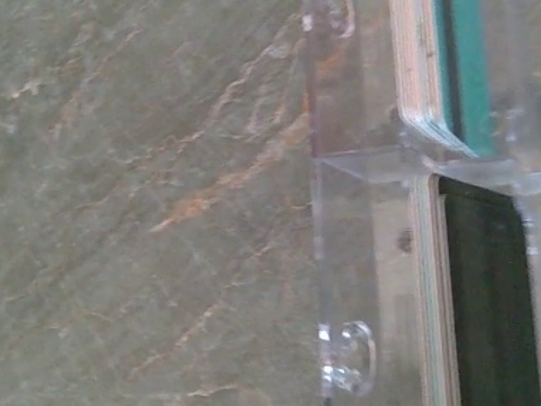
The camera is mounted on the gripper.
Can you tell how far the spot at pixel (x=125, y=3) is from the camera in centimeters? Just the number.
30.0
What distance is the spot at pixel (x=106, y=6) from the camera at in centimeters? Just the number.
30.5
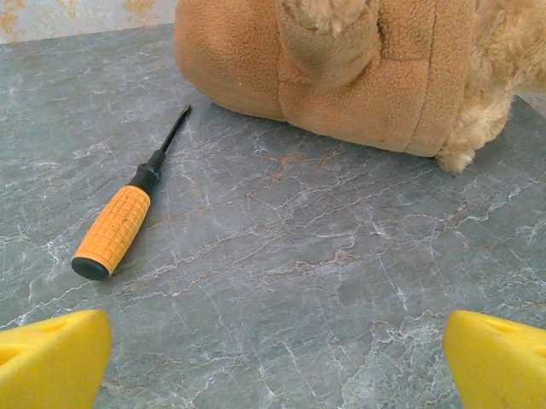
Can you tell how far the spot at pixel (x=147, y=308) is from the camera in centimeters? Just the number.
16.8
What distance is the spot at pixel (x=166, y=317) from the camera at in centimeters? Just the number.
16.5
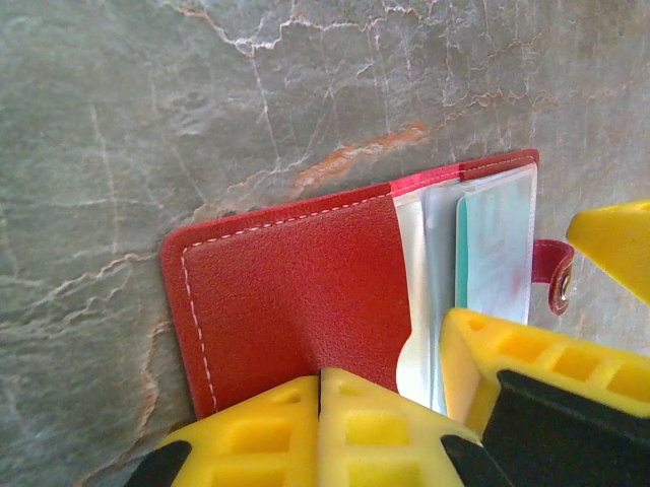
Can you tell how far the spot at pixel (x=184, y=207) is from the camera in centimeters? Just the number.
7.3
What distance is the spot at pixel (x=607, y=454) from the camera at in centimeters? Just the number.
7.1
